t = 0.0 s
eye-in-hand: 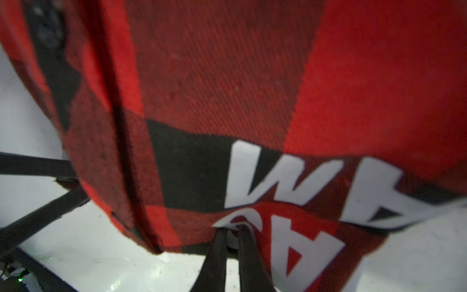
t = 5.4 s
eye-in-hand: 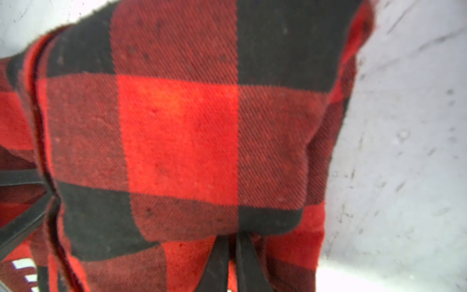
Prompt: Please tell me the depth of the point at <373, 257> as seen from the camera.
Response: 0.079 meters

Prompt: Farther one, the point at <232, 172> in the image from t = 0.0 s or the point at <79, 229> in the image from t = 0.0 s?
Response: the point at <79, 229> in the image from t = 0.0 s

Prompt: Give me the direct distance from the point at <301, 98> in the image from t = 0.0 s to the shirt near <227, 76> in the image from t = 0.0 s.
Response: 0.022 meters

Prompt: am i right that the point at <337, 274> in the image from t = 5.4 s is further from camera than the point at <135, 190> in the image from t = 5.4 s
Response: yes

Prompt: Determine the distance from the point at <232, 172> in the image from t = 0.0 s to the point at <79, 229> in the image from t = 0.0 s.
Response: 0.209 meters

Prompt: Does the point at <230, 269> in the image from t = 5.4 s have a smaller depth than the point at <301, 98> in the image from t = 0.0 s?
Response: no

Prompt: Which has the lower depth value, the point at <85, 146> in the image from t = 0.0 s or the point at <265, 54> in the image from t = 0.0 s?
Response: the point at <265, 54> in the image from t = 0.0 s

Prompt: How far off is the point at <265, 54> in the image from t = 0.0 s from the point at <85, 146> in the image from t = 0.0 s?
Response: 0.077 meters

